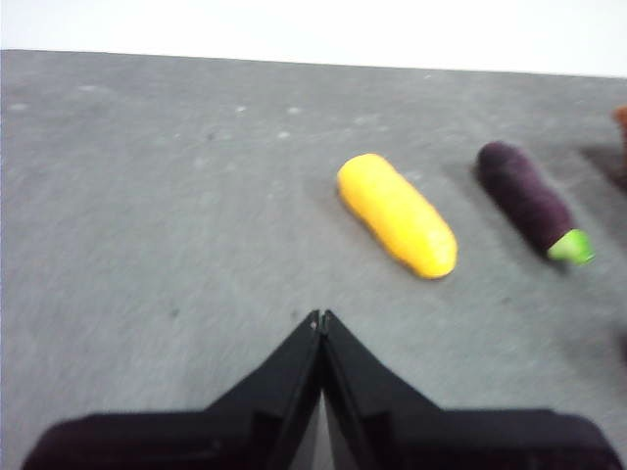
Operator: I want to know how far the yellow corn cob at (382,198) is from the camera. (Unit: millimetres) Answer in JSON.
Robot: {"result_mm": 336}
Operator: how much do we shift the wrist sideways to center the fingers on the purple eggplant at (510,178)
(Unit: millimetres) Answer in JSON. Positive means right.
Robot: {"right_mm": 164}
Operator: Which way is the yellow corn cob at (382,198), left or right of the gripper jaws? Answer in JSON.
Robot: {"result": "right"}
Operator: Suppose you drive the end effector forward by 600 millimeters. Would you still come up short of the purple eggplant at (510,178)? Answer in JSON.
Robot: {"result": false}
